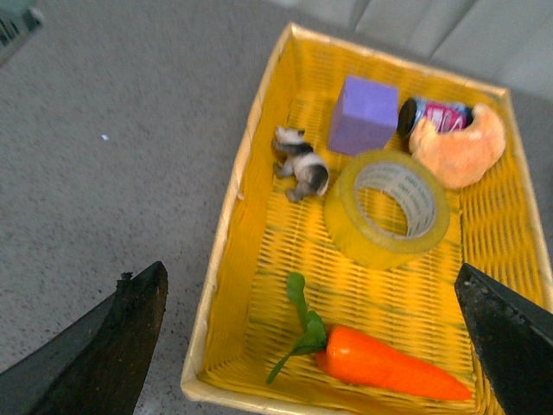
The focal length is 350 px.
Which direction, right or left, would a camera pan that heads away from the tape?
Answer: Left.
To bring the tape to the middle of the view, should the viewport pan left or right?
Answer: Right.
